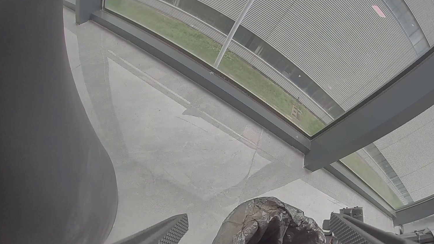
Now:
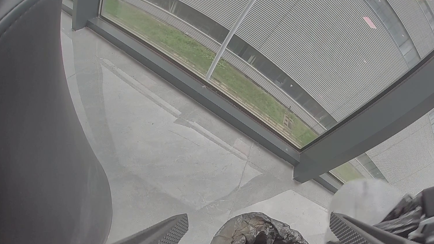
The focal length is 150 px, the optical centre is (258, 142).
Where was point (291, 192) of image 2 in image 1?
[301, 181]
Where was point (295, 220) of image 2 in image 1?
[306, 210]
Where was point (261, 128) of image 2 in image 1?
[269, 117]
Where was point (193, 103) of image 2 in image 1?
[201, 92]
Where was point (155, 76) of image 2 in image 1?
[162, 65]
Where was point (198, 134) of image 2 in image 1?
[206, 122]
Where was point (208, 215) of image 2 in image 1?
[217, 203]
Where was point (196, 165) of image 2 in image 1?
[204, 152]
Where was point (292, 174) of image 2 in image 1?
[302, 162]
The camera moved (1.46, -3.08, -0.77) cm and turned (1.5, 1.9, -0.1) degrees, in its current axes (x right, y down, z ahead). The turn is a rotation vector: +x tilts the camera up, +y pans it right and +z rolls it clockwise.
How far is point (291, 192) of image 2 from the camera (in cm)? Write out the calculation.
Same point in image 1: (301, 181)
Lens distortion: small
Corrected for the turn = (301, 181) rotated by (-1.5, -1.9, 0.1) degrees = (296, 185)
Shift in y = 185 - 192 = -7 px, too small to triangulate
Depth by eye ~ 69.0 cm
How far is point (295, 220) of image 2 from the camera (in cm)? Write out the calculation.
Same point in image 1: (306, 210)
Lens distortion: too large to triangulate
Depth by eye ~ 61.3 cm
